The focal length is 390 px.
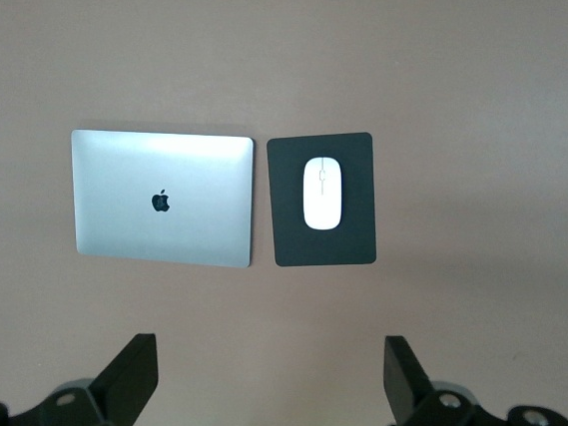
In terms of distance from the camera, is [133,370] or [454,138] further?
[454,138]

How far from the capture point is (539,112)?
558mm

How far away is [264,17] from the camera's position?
583 mm

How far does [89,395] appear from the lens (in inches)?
4.34

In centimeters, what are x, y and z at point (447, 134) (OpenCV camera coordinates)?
(24.9, -12.0, 57.8)

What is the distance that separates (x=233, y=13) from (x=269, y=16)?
5.6 cm

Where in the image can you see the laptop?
(161, 198)

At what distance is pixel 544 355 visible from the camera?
24.18 inches

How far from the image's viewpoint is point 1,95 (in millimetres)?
652

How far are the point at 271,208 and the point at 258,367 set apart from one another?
283mm

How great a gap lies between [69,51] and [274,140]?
36.2 centimetres

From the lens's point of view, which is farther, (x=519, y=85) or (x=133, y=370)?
(x=519, y=85)

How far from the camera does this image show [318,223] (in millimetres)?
605

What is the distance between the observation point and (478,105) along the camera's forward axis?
1.857 feet

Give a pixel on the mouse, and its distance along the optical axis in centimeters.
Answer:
(320,194), 59.6 centimeters

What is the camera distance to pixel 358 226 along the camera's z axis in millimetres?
615

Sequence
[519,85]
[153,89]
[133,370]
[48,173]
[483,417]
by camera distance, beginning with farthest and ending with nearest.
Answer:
[48,173]
[153,89]
[519,85]
[133,370]
[483,417]

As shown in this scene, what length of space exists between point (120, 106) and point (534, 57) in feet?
2.094

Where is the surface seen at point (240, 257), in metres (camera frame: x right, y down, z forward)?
(-0.072, 0.074, 0.639)
